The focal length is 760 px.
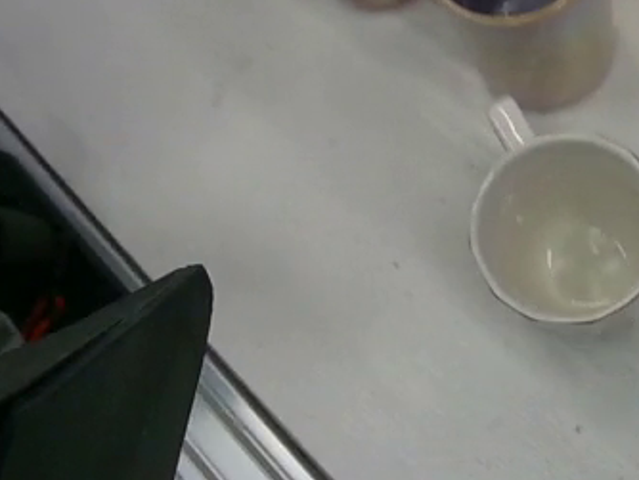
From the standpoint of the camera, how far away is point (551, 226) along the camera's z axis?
0.40 metres

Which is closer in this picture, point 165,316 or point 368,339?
point 165,316

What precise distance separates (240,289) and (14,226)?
14.7cm

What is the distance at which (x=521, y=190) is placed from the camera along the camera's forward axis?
34.9 cm

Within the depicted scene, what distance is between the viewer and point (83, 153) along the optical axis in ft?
1.88

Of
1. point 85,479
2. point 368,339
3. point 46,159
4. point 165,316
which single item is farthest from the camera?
point 46,159

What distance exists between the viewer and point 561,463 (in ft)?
1.29

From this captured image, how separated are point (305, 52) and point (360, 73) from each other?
0.152ft

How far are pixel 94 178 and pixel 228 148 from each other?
0.353ft

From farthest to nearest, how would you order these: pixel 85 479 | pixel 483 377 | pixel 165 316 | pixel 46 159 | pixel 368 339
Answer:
pixel 46 159 → pixel 368 339 → pixel 483 377 → pixel 165 316 → pixel 85 479

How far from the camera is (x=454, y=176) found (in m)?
0.45

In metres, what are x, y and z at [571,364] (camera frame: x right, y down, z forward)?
(0.137, 0.068, 0.401)

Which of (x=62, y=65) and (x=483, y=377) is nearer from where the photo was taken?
(x=483, y=377)

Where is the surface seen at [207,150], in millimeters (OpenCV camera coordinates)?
(-75, -62, 529)

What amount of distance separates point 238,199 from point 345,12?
0.15m

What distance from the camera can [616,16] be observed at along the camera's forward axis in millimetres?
429

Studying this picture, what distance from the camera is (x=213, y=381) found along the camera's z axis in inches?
19.05

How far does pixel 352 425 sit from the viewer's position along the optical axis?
1.459 ft

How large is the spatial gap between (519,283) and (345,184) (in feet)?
0.49

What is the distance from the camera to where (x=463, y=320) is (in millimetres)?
431

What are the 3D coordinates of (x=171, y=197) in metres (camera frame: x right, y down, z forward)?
(-0.099, -0.030, 0.533)

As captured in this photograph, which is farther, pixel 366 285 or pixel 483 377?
pixel 366 285

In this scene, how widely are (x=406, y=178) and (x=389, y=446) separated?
0.517ft
